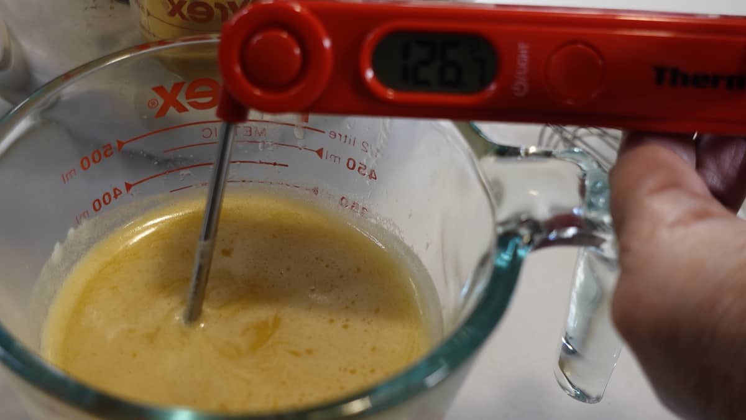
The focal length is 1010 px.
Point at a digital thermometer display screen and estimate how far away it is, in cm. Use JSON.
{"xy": [435, 63], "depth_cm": 21.8}
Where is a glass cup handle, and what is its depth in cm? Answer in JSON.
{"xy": [563, 221], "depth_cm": 23.4}
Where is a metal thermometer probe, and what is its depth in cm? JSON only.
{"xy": [209, 225], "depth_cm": 25.9}
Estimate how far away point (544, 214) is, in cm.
23.5
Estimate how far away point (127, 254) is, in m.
0.303
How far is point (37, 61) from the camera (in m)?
0.330
